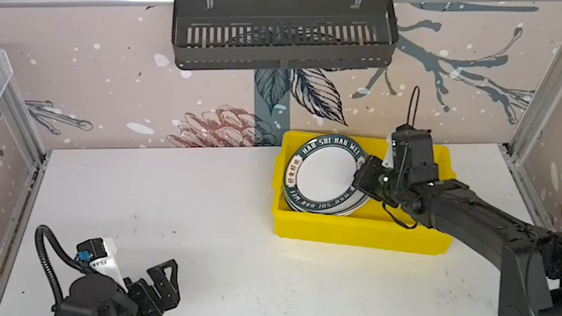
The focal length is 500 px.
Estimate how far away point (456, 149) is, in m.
1.25
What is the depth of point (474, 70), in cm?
113.1
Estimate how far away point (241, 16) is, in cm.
95.2
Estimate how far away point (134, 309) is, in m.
0.72
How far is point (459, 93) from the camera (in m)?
1.18
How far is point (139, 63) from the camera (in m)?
1.11
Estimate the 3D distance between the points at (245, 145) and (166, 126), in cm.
20.5
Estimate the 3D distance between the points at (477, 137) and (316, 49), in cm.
49.7
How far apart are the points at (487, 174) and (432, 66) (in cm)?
30.0
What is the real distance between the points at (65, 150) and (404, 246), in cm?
84.9
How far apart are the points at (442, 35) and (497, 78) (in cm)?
18.4
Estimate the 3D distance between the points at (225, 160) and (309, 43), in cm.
36.3
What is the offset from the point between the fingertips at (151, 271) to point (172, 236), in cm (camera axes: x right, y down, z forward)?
-0.6, -3.6, 25.7
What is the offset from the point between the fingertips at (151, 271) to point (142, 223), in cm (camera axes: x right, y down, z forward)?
-7.5, -6.1, 27.8
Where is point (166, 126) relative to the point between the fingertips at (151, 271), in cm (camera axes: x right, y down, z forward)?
-4.4, -29.5, 41.3
